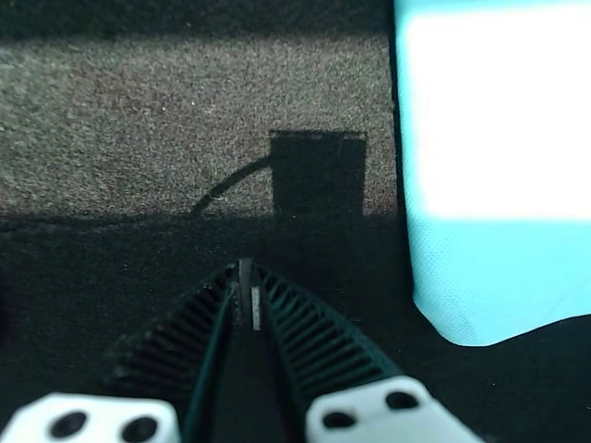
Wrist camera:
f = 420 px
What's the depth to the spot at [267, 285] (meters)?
About 0.123 m from the camera.

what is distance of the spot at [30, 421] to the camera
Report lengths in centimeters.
The spot at [30, 421] sits about 6.9 cm away.

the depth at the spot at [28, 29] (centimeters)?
About 14.2 cm.

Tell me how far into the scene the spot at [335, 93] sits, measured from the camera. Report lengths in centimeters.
Looks like 15.8 cm.

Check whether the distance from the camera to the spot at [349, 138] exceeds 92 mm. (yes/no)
Yes

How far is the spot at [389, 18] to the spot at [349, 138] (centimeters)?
That's roughly 4.4 cm.

